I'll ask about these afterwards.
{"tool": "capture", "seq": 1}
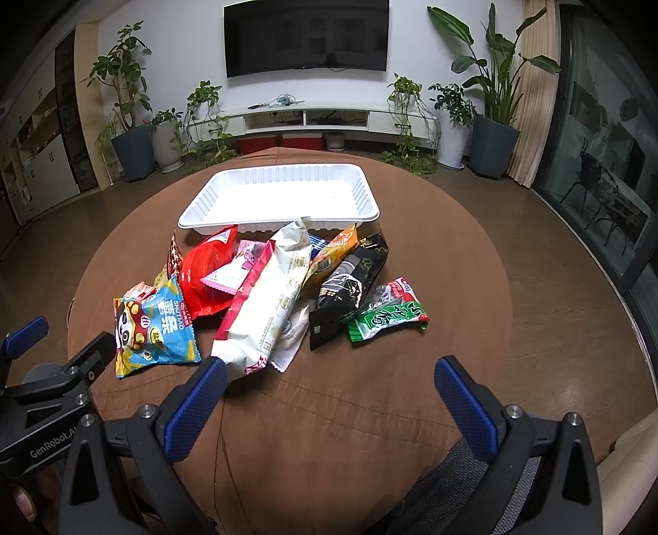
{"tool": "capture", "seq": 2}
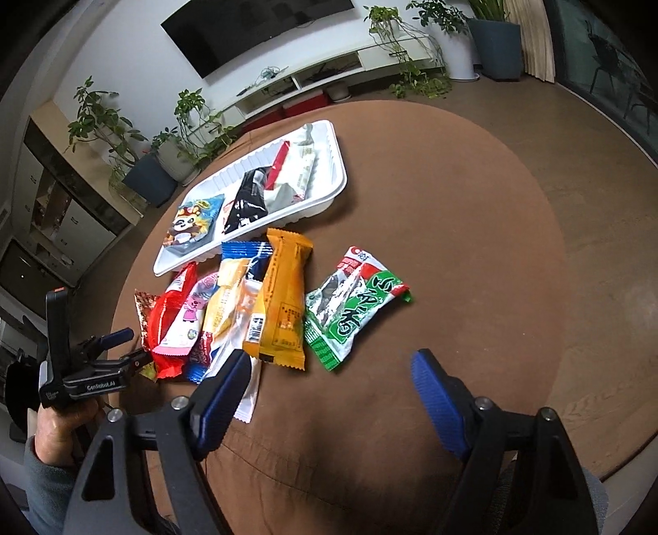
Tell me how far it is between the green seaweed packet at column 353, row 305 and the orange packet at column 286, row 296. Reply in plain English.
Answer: The distance from the green seaweed packet at column 353, row 305 to the orange packet at column 286, row 296 is 48 millimeters.
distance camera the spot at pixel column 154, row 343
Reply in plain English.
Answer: Measured from the camera, the spot at pixel column 154, row 343 is 186 millimeters away.
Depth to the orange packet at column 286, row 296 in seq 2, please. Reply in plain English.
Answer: The orange packet at column 286, row 296 in seq 2 lies at roughly 177 millimeters from the camera.
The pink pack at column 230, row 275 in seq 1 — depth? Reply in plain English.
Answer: The pink pack at column 230, row 275 in seq 1 is at a depth of 188 millimeters.
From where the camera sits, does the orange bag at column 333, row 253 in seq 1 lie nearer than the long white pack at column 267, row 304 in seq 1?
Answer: no
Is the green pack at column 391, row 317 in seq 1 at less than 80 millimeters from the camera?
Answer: no
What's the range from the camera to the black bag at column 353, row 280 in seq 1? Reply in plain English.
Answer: The scene depth at the black bag at column 353, row 280 in seq 1 is 194 millimeters.
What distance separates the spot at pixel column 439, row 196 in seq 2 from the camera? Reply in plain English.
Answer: The spot at pixel column 439, row 196 in seq 2 is at a depth of 205 millimeters.
